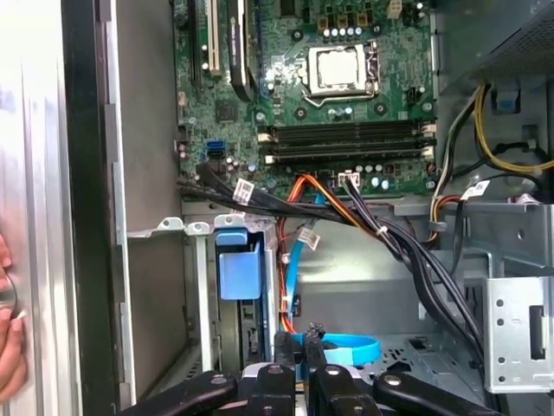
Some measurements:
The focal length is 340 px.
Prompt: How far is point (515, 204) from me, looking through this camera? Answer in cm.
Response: 19.7 centimeters.

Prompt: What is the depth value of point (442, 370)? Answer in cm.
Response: 28.5 centimeters.

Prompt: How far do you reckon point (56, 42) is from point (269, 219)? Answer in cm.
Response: 30.4 centimeters.

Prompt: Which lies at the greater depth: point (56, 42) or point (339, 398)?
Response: Point (56, 42).

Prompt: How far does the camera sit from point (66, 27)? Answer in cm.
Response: 17.8 centimeters.

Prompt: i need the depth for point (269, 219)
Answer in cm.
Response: 28.5 centimeters.

